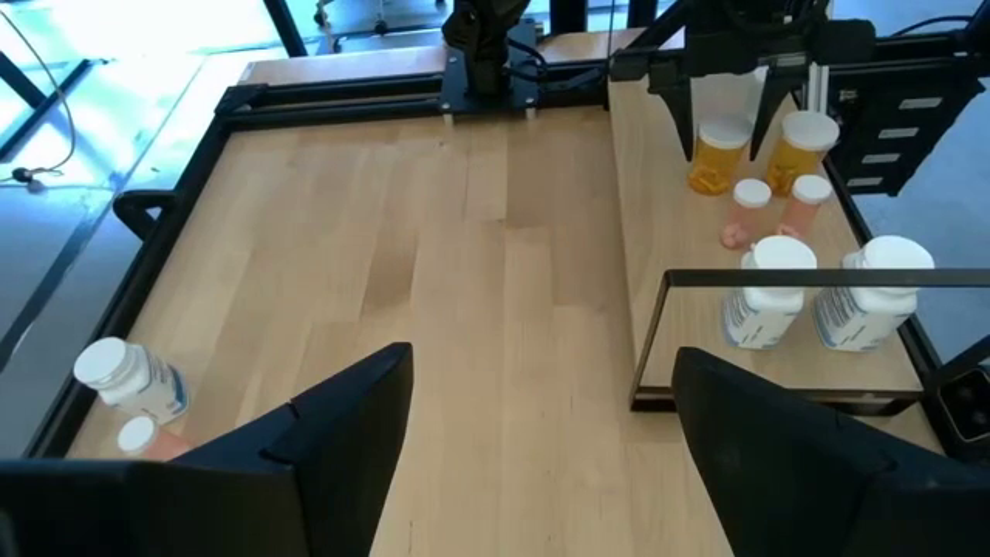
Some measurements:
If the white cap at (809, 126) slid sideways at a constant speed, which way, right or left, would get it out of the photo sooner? Right.
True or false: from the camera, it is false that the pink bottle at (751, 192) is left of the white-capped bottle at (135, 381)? True.
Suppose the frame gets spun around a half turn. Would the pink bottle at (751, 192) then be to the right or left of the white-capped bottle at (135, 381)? Left.
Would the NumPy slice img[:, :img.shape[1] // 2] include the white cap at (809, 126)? No.
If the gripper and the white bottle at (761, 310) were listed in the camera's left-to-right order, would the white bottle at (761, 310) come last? Yes.
